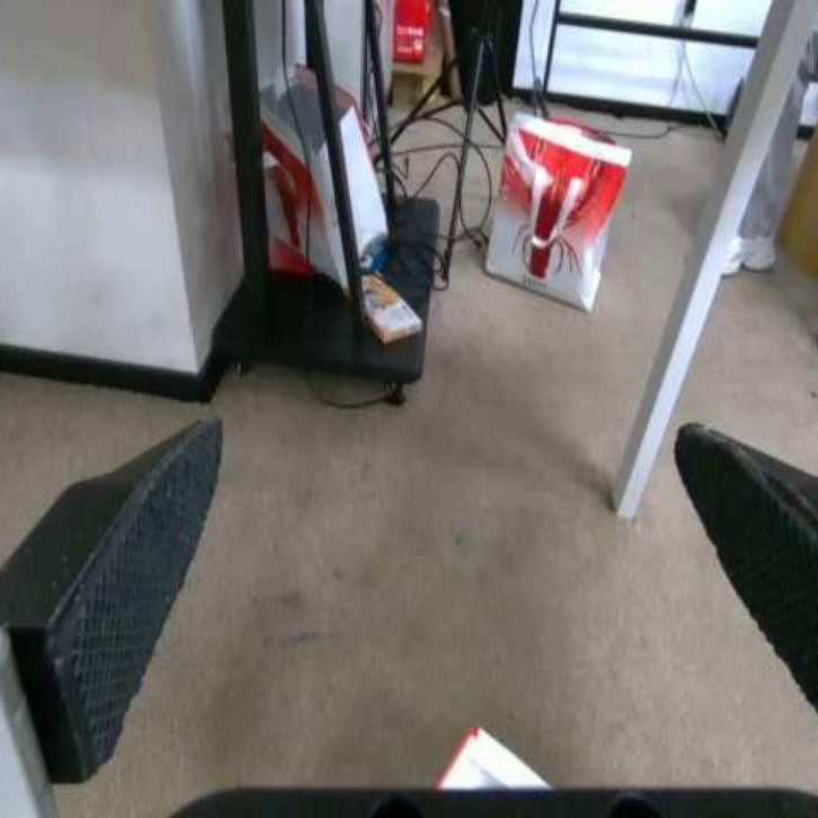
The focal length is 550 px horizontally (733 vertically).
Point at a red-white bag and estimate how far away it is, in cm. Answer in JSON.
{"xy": [562, 180], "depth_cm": 128.4}
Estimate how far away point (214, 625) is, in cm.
76.5
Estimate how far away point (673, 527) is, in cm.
95.3
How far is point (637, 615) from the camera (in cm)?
82.9
